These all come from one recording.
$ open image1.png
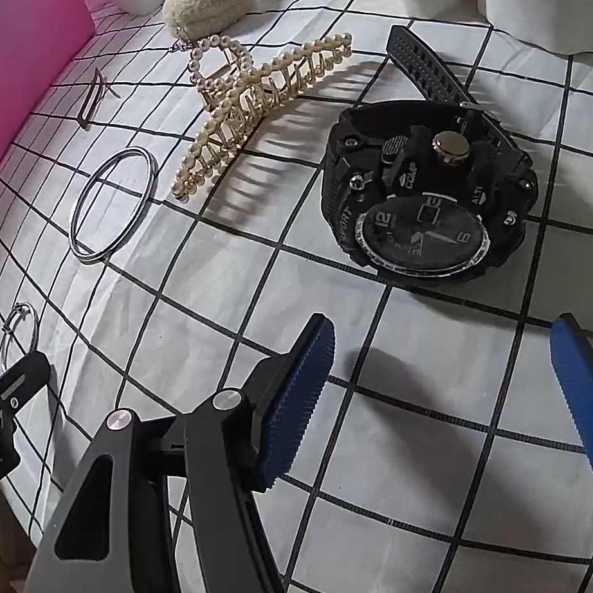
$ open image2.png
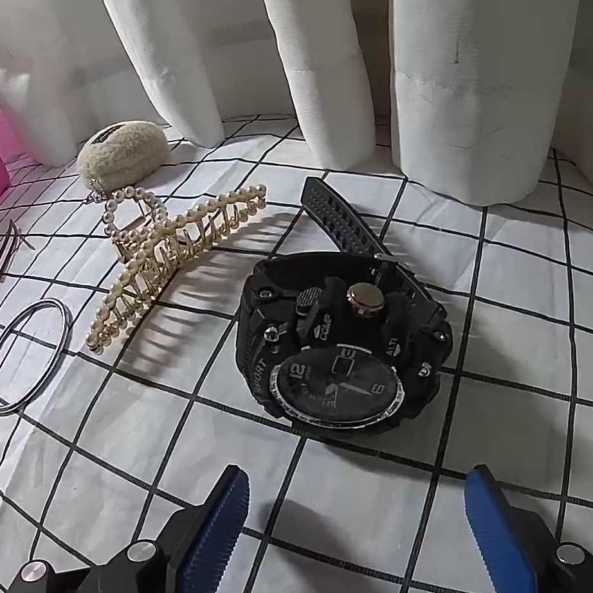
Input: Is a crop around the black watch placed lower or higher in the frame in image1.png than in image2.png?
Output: higher
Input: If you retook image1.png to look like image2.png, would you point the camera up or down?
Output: up
